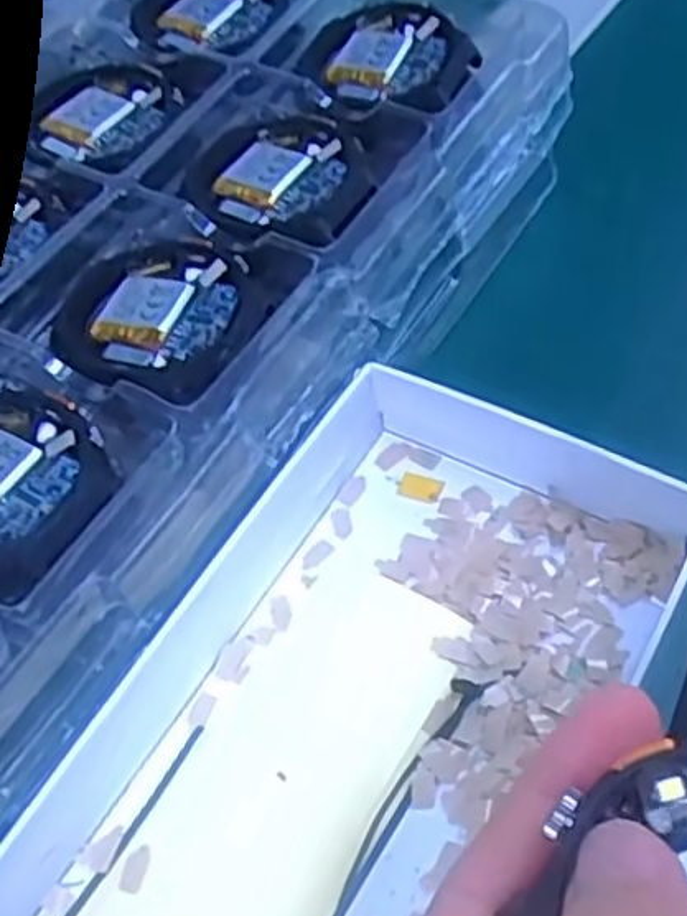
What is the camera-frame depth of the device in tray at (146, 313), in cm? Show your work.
Opposite edges: (211, 246), (98, 382)
Actual size across the view: about 4.6 cm
Size in the image = sqrt((211 - 98)^2 + (382 - 246)^2) = 177 px
Focal length: about 970 px
Depth = focal length * actual size / size in the image = 970 * 4.6 / 177 = 25.2 cm
